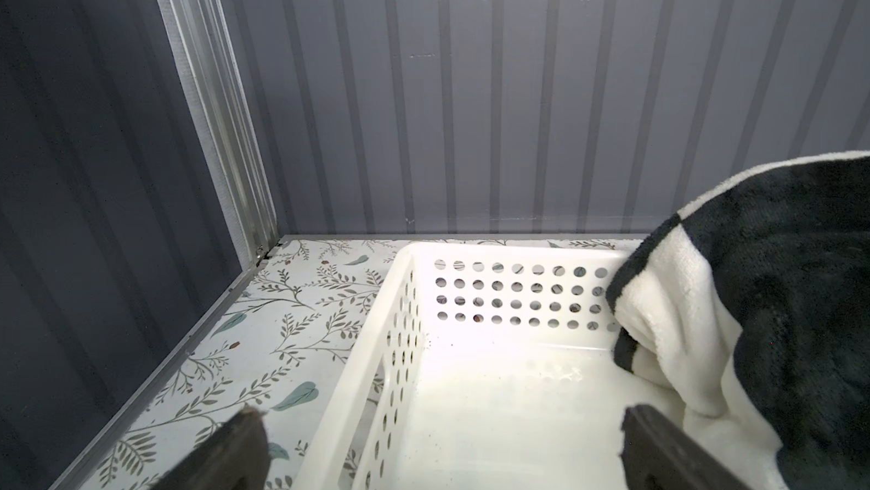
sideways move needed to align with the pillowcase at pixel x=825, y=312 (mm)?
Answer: right: 157 mm
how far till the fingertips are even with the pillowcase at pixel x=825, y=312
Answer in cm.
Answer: 5.4 cm
